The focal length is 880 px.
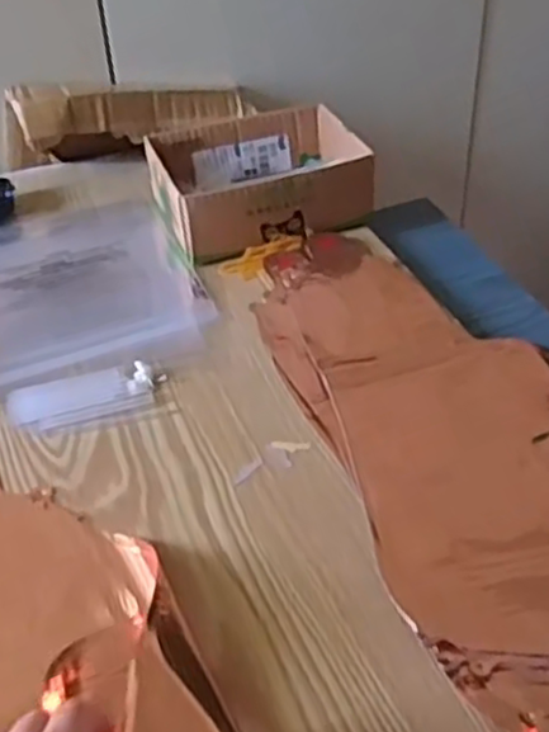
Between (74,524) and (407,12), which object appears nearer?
(74,524)

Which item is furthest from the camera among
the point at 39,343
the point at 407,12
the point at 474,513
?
the point at 407,12

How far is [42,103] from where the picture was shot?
2.819 ft

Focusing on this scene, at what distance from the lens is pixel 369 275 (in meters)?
0.75

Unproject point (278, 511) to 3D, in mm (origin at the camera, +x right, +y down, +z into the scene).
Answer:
(3, 95, 586)

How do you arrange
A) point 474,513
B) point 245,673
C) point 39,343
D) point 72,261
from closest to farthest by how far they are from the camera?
point 245,673, point 474,513, point 39,343, point 72,261

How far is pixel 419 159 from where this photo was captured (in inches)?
45.37

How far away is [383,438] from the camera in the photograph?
61.5 centimetres

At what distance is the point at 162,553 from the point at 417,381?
22.4 cm

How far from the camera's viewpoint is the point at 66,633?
52.6cm

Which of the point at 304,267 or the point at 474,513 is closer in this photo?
the point at 474,513

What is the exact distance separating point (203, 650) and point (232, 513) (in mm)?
101

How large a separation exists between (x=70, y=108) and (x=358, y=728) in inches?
25.25

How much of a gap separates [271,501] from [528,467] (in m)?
0.17

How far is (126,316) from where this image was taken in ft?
2.42

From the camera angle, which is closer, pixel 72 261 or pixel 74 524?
pixel 74 524

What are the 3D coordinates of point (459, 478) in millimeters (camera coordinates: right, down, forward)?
(124, 75, 590)

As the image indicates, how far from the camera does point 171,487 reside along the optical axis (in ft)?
1.98

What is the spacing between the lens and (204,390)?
669 mm

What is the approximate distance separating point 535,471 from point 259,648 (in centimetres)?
21.9

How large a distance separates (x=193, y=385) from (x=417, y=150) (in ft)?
2.01

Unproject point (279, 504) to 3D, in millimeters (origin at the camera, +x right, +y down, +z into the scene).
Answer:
(4, 90, 589)

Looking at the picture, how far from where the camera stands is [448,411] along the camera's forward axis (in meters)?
0.63
